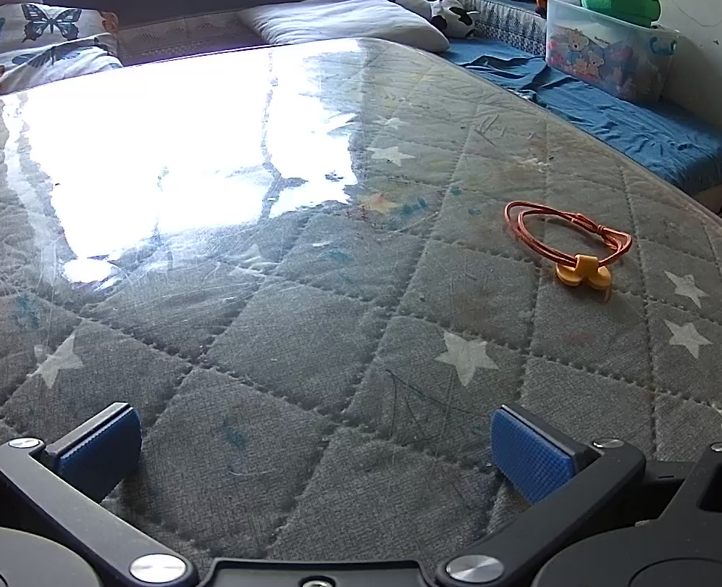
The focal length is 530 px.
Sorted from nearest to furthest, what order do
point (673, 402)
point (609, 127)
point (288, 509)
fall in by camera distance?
point (288, 509)
point (673, 402)
point (609, 127)

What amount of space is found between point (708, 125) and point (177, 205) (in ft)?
6.607

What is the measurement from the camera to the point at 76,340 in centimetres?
17.9

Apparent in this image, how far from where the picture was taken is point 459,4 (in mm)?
2109

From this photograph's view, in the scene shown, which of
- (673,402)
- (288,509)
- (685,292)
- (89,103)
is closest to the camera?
(288,509)

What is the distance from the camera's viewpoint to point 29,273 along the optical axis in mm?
207

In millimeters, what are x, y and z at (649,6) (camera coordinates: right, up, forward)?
(1071, 1013, 1566)

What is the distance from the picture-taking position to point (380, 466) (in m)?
0.151

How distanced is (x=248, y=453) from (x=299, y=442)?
0.015m

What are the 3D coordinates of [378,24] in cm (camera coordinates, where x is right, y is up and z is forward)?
(7.2, 90.3, 167.3)

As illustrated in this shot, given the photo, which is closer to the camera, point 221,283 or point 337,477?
point 337,477

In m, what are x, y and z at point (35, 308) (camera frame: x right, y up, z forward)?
(-0.130, -0.007, 0.191)

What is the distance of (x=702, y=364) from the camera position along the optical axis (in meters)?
0.190

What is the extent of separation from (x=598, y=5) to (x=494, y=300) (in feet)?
6.107

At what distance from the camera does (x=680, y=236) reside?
26.8 cm

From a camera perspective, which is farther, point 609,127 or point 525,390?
point 609,127

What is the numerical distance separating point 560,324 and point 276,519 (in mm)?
131

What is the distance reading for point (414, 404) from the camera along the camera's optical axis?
17.0cm

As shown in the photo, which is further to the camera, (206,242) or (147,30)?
(147,30)

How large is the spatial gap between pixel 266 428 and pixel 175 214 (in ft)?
0.500

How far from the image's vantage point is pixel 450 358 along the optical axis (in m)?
0.186

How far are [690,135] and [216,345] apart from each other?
182.7 cm

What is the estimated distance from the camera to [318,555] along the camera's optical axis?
0.366 feet
